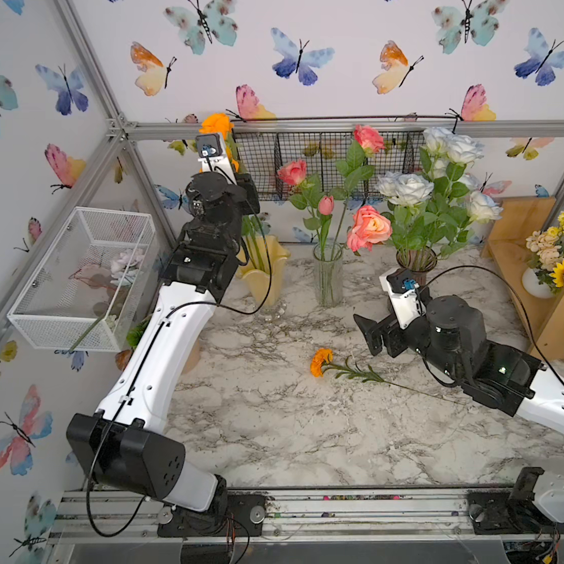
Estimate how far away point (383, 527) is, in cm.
74.2
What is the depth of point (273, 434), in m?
0.86
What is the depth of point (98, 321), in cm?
59.6
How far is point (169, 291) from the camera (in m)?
0.50
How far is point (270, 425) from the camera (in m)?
0.87
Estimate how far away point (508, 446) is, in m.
0.84
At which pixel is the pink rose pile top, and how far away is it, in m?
(370, 228), 0.666 m
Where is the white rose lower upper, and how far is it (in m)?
(398, 187), 0.762 m
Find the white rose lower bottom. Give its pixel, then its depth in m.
(405, 189), 0.762 m
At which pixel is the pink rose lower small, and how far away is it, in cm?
(326, 204), 87.2 cm
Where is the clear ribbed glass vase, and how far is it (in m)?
(328, 256), 0.993 m
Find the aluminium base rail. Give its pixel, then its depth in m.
(454, 522), 0.749 m
